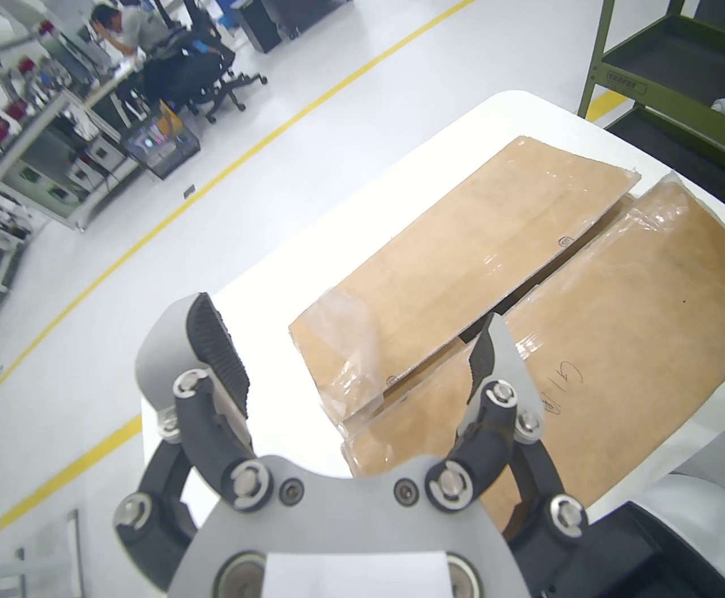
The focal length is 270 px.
### which is deeper the point at (103, 462) or the point at (552, 409)
In terms of distance to the camera, between the point at (103, 462) and the point at (552, 409) the larger belongs to the point at (103, 462).

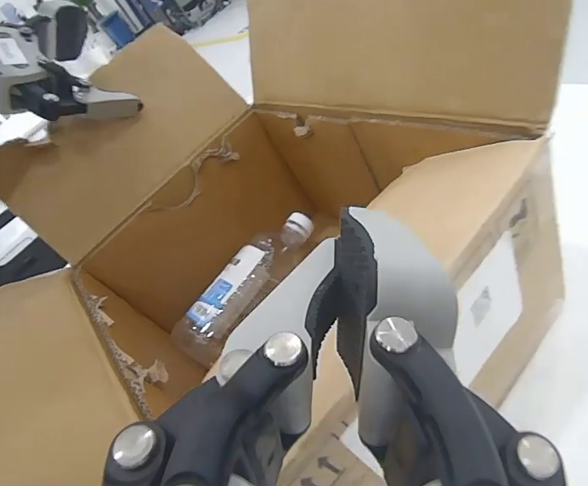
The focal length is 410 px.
### which is deeper the point at (401, 231) or the point at (285, 69)
In terms of distance to the camera, between the point at (401, 231) and the point at (285, 69) the larger belongs to the point at (285, 69).

